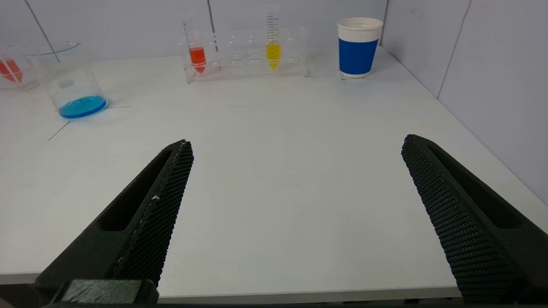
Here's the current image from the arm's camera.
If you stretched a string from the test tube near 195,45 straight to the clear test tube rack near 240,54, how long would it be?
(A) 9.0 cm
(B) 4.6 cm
(A)

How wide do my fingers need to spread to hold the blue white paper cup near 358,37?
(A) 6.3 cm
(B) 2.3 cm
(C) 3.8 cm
(A)

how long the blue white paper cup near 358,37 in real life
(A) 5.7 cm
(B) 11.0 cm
(B)

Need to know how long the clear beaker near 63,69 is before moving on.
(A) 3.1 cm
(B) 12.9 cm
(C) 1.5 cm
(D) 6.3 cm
(B)

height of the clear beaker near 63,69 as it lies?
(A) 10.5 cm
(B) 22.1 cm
(A)

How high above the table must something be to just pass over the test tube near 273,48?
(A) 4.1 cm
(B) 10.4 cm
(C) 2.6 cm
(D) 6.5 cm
(B)

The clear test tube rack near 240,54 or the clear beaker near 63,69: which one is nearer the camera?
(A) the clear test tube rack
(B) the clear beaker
(B)

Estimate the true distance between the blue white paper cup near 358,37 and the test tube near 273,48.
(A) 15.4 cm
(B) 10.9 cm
(A)

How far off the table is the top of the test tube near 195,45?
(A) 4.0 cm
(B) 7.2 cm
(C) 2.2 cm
(B)

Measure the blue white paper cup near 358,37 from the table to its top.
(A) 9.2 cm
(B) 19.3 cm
(A)

